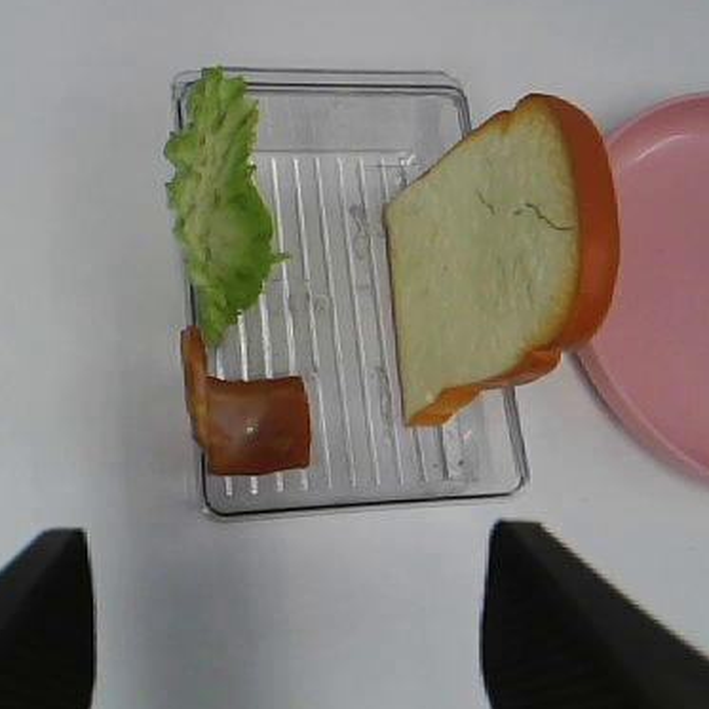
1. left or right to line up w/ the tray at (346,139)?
Pretty sure it's right.
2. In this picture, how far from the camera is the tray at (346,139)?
I'd say 457 millimetres.
